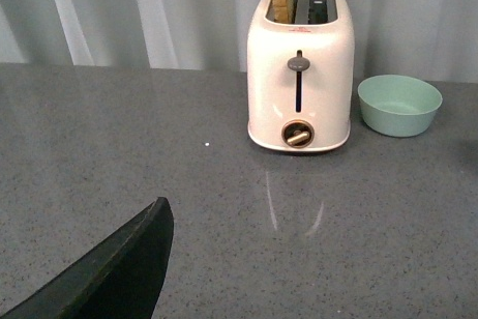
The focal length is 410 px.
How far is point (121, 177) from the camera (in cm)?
49.9
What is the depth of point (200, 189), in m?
0.480
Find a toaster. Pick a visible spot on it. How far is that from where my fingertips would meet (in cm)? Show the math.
Where the fingertips would meet: at (332, 215), depth ≈ 10.2 cm
Toaster: at (300, 62), depth ≈ 44.3 cm
Forward = object depth − fingertip depth = 44.3 − 10.2 = 34.1 cm
Right of the fingertips ≈ -0.5 cm
Down from the fingertips ≈ -9.1 cm
Total distance = √(forward² + right² + down²) = √(34.1² + (-0.5)² + (-9.1)²) = 35.3 cm
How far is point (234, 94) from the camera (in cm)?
69.2
